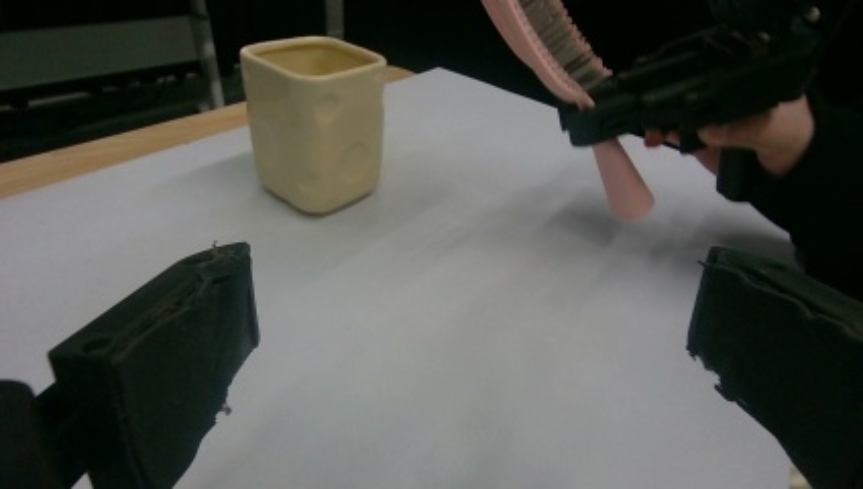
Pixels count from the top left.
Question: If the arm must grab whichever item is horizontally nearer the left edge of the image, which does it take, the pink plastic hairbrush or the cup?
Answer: The cup.

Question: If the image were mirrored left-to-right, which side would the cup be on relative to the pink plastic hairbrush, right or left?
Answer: Right.

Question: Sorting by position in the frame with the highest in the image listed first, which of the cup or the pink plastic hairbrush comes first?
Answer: The pink plastic hairbrush.

